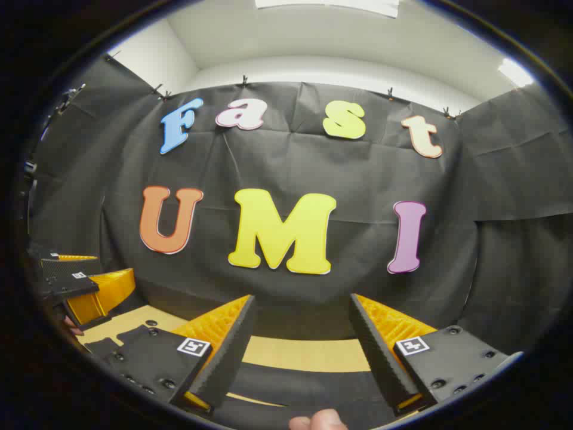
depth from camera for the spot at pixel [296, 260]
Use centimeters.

Roughly 60 centimeters

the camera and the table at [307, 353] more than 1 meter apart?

Nope

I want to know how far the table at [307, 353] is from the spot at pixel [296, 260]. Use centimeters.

Roughly 38 centimeters

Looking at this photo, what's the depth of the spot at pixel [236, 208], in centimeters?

Roughly 65 centimeters

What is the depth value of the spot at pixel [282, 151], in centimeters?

Roughly 66 centimeters

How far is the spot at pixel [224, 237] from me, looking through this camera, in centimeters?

Roughly 63 centimeters

